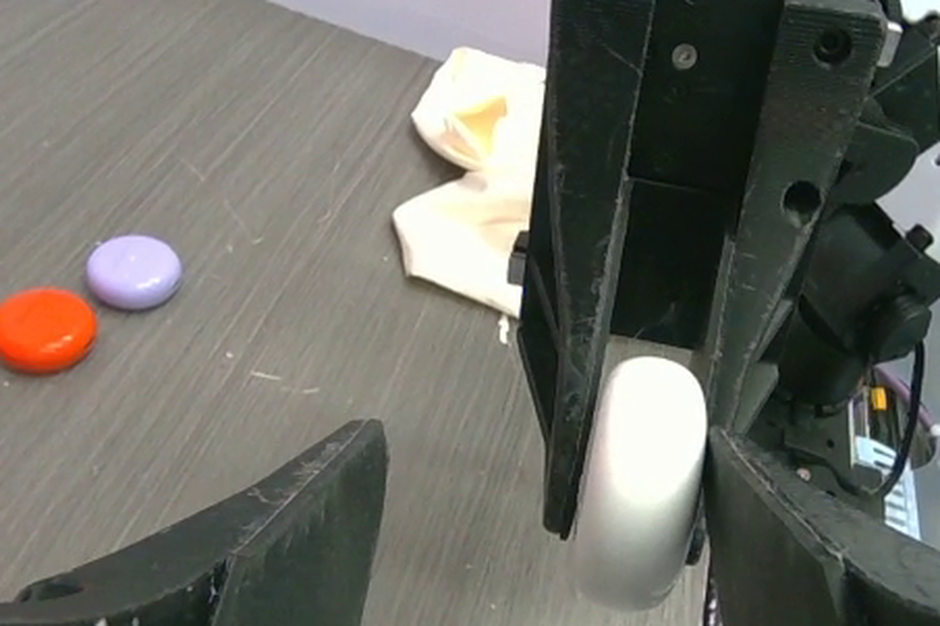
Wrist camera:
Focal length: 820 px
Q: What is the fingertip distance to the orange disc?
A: The fingertips are 14.6 in from the orange disc.
